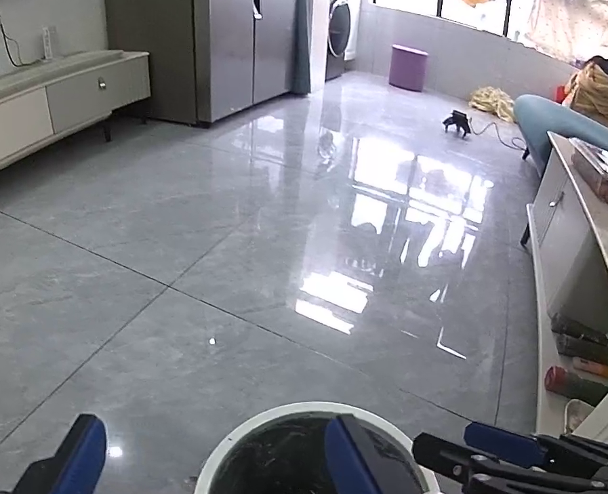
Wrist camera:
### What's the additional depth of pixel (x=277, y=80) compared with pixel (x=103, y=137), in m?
The depth gap between pixel (x=103, y=137) and the farther pixel (x=277, y=80) is 0.6 m.

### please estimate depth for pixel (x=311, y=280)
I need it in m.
From the lens, pixel (x=311, y=280) is about 1.0 m away.

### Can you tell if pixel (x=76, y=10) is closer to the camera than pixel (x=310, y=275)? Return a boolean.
False

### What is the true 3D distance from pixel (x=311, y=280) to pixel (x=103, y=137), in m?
In the real scene, pixel (x=311, y=280) and pixel (x=103, y=137) are separated by 1.3 m, point to point.

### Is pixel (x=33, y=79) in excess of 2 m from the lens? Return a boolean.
False

